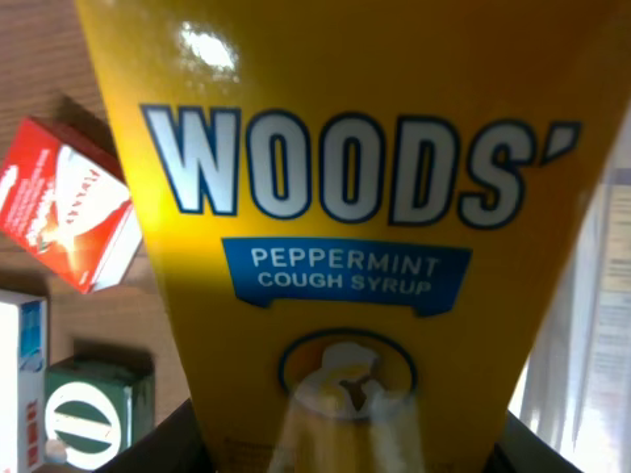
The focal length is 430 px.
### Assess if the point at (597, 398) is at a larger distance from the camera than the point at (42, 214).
no

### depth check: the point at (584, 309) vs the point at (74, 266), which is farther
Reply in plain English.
Between the point at (74, 266) and the point at (584, 309), the one that lies farther from the camera is the point at (74, 266).

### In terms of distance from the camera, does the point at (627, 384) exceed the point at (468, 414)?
yes

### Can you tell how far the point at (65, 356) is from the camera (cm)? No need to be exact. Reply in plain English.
The image puts the point at (65, 356) at a depth of 30 centimeters.

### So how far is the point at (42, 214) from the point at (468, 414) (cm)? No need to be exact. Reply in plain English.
Measured in 3D, the distance from the point at (42, 214) to the point at (468, 414) is 27 centimeters.

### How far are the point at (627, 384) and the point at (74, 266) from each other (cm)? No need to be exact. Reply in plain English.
The point at (627, 384) and the point at (74, 266) are 31 centimeters apart.

